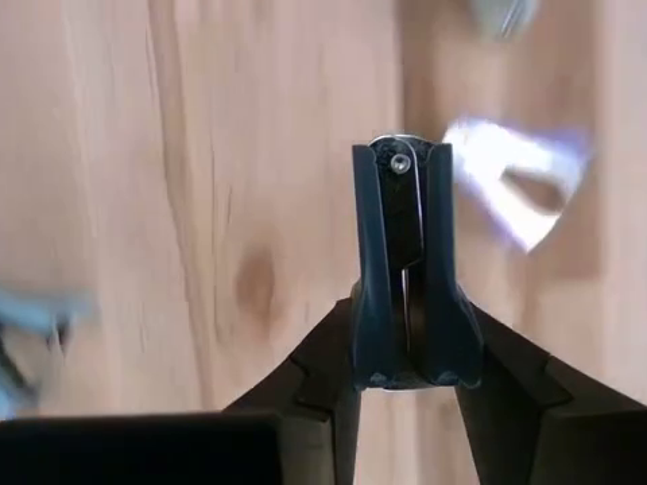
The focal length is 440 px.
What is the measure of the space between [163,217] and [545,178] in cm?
16.3

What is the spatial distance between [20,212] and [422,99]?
0.567ft

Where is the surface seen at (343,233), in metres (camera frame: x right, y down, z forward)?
(0.009, -0.004, 0.188)

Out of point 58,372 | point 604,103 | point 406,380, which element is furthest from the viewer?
point 58,372

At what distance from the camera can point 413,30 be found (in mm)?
179

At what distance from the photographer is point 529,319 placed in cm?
18.8

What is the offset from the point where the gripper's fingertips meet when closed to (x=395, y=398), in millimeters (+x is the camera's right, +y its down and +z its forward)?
(11, 51, 87)

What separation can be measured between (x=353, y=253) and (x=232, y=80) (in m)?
0.087

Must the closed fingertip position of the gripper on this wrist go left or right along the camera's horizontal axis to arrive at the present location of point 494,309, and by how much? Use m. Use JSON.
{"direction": "right", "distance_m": 0.054}

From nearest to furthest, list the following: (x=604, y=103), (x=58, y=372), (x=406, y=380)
(x=406, y=380) → (x=604, y=103) → (x=58, y=372)

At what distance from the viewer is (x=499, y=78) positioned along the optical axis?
179 mm

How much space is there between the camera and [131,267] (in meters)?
0.193

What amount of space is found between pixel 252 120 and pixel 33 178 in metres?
0.093

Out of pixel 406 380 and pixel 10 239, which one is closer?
pixel 406 380

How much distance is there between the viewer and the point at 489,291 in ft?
0.614

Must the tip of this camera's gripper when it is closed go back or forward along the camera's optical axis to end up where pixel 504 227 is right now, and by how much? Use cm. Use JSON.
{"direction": "forward", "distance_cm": 7.7}

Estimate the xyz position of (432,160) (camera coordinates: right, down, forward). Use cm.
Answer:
(2.2, -1.7, 8.8)

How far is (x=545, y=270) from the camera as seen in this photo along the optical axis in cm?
18.5

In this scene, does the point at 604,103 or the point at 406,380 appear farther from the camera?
the point at 604,103

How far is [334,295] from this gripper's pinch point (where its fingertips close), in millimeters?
84

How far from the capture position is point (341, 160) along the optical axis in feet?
0.607

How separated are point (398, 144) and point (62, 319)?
168 millimetres

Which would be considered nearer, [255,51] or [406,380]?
[406,380]

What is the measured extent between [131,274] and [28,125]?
0.072 meters

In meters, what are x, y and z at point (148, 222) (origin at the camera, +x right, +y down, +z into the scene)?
(-0.072, -0.008, 0.191)

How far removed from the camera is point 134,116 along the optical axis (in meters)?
0.187

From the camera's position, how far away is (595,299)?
186mm
